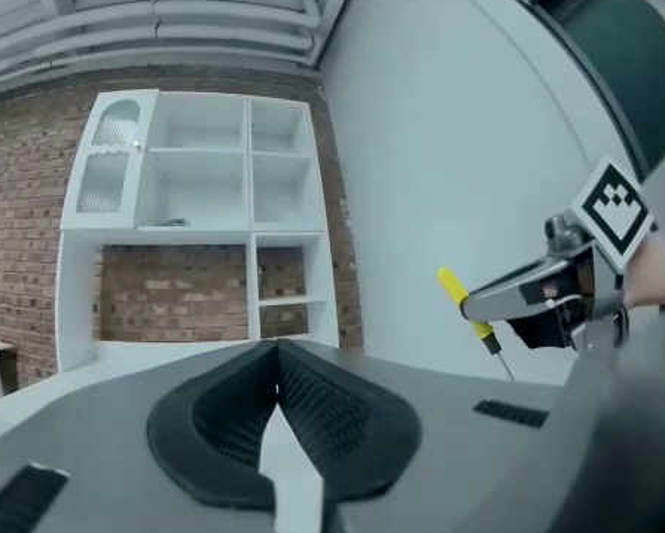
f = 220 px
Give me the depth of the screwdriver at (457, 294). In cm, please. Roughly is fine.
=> It's roughly 23 cm from the lens.
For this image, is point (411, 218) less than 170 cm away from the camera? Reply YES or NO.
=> YES
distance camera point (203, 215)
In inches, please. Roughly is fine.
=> I'd say 35 in.
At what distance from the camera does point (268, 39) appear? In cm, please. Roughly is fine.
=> The camera is 93 cm from point (268, 39).
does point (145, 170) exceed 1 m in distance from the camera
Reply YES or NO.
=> NO
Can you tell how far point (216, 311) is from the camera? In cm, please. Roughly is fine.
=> I'd estimate 93 cm.
